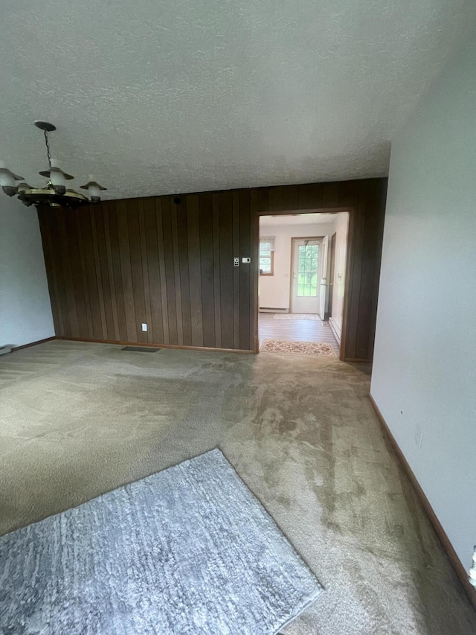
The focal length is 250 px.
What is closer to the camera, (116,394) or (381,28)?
(381,28)

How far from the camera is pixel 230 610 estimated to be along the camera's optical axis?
3.11 ft

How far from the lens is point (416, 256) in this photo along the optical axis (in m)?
1.59

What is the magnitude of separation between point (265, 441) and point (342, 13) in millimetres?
2415

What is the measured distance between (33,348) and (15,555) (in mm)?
4019

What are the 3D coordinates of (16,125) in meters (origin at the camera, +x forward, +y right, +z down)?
(1.88, -1.66, -1.44)

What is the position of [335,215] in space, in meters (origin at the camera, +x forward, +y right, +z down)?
(5.31, 2.07, -2.16)

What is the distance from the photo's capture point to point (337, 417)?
220 centimetres

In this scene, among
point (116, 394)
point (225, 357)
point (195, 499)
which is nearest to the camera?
point (195, 499)

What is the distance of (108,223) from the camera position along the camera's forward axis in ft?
13.5

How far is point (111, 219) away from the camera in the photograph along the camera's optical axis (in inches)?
160

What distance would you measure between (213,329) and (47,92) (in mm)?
3027

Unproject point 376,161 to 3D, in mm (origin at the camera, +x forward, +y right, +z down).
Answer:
(2604, 1442, -1616)

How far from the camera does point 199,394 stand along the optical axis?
2.65 meters

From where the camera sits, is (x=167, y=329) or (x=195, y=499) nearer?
(x=195, y=499)

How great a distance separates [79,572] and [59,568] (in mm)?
107

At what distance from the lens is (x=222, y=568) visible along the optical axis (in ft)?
3.54

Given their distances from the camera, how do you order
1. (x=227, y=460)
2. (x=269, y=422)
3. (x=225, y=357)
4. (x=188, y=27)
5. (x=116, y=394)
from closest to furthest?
(x=188, y=27)
(x=227, y=460)
(x=269, y=422)
(x=116, y=394)
(x=225, y=357)

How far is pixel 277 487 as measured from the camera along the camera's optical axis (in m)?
1.50

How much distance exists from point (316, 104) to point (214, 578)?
267 centimetres

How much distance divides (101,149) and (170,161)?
62 centimetres

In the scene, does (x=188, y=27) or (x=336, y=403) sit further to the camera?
(x=336, y=403)

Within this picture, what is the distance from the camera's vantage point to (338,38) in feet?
3.92
